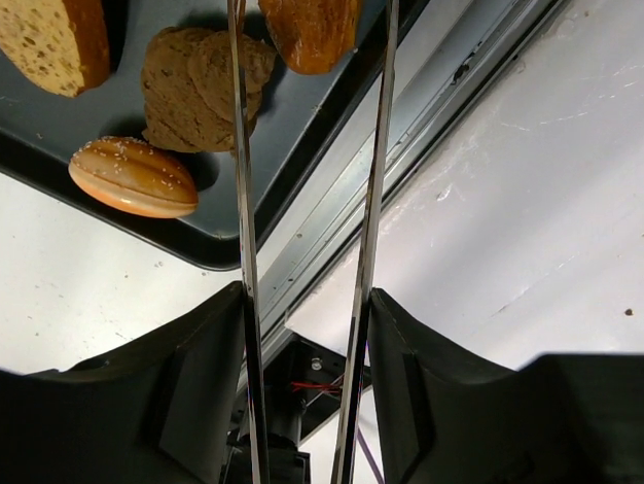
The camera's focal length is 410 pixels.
dark tray (x, y): x=214, y=251
sesame bun in view: Yes.
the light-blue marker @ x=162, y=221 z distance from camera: No light-blue marker visible.
